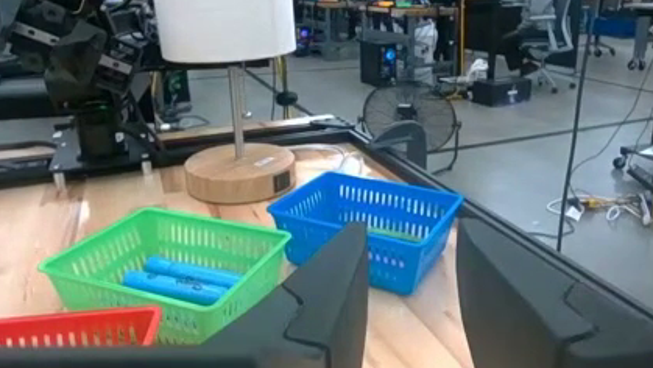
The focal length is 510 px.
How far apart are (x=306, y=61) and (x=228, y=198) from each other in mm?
5431

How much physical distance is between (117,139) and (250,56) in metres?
0.28

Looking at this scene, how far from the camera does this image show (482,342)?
0.288 feet

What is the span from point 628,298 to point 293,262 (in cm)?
28.5

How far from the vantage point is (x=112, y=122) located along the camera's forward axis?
0.71 meters

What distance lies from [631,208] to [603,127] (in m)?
1.59

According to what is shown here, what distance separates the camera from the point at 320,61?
5892 mm

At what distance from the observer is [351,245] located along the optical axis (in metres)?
0.09

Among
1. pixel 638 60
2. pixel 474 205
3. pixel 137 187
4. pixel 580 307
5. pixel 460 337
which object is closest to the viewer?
pixel 580 307

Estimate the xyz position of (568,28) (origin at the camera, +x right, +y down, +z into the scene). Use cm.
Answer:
(251.0, -160.9, 495.4)

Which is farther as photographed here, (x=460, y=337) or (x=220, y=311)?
(x=460, y=337)

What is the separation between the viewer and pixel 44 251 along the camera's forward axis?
52.0 cm

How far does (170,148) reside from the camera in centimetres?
77.8

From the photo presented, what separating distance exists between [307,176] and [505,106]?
4.25m

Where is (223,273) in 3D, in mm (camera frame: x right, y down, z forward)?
(-86, 75, 439)

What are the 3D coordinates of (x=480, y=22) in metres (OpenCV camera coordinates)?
(1.556, -1.625, 4.883)

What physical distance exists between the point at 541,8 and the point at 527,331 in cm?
552.7

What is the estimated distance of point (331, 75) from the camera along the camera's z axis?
527.9 cm

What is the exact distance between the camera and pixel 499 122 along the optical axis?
403.7 centimetres

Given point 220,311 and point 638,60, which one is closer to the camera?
point 220,311

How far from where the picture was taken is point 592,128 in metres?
3.78

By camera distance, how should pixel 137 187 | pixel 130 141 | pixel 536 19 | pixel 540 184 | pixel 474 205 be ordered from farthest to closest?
pixel 536 19
pixel 540 184
pixel 130 141
pixel 137 187
pixel 474 205
